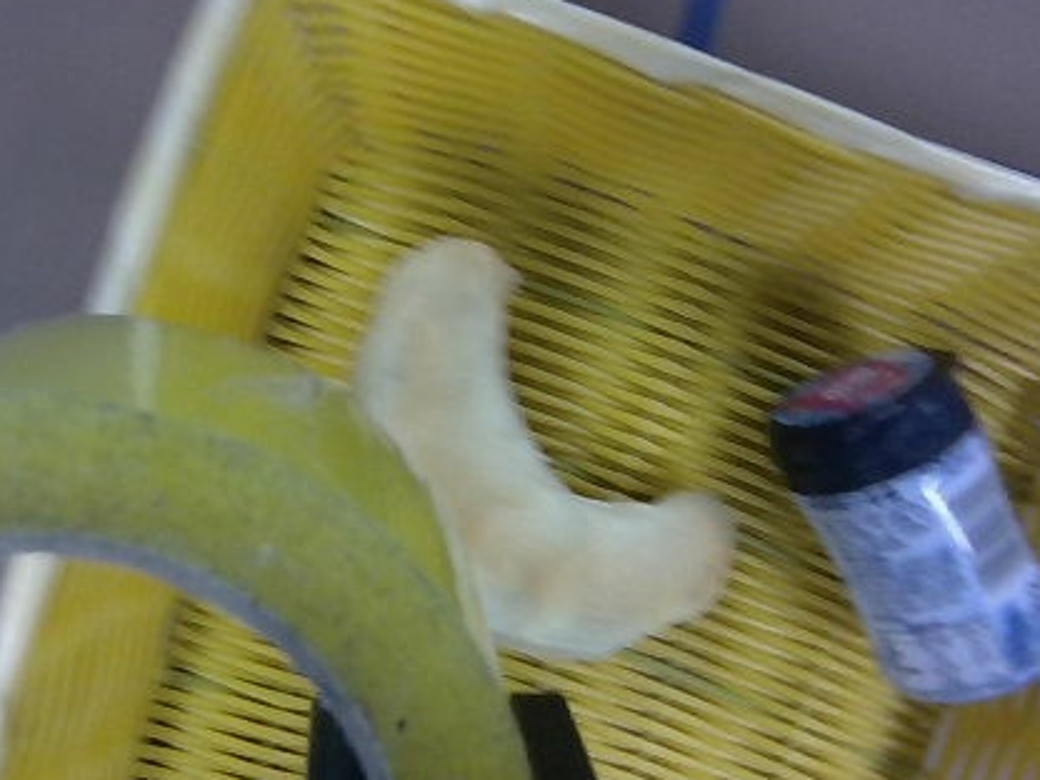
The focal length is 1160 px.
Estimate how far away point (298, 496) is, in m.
0.12
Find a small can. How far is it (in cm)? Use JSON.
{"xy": [883, 453], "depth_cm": 27.5}
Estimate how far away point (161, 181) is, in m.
0.25
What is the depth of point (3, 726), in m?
0.26
